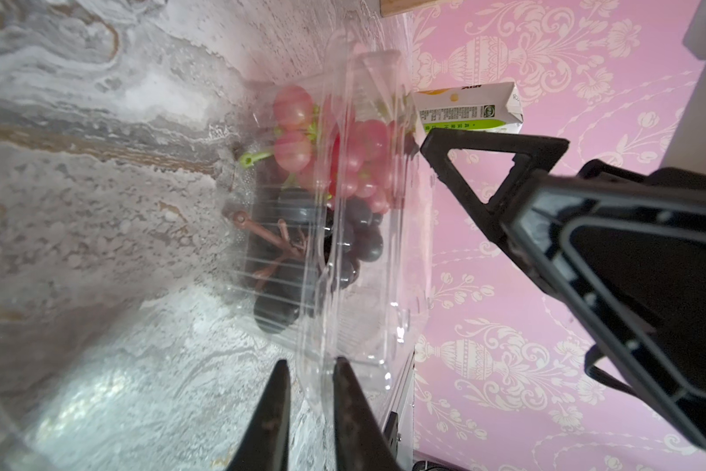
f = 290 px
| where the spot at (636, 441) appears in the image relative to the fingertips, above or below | below |
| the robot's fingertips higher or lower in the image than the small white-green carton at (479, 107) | lower |
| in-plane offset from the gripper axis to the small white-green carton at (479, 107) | 6.9 inches right, 1.4 inches up |
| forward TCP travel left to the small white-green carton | 10.0 inches |
